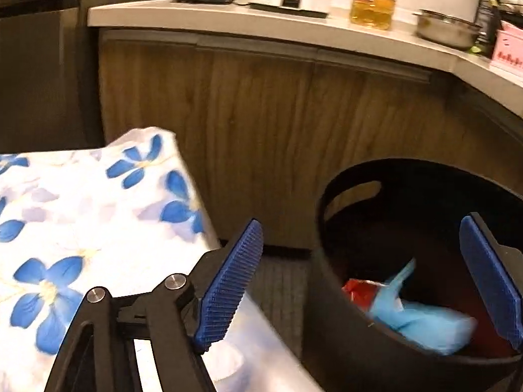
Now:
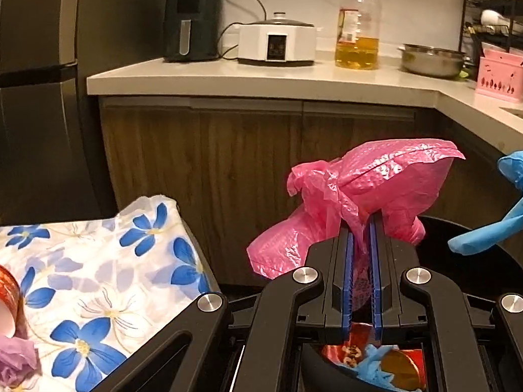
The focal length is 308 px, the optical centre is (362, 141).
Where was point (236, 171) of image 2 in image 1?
[237, 116]
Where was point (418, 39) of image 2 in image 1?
[435, 7]
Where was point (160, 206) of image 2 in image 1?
[155, 137]
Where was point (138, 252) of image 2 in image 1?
[125, 185]
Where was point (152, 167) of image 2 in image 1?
[147, 104]
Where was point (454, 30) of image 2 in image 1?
[472, 4]
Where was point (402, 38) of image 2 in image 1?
[419, 4]
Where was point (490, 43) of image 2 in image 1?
[506, 21]
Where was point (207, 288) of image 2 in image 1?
[201, 229]
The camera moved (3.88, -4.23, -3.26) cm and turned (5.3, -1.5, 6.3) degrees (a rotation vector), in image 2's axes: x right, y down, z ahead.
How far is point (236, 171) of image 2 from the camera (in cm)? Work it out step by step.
Same point in image 1: (237, 116)
Lens distortion: too large to triangulate
Depth: about 77.1 cm
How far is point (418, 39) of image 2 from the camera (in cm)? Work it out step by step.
Same point in image 1: (435, 7)
Lens distortion: too large to triangulate
Depth: about 129.9 cm
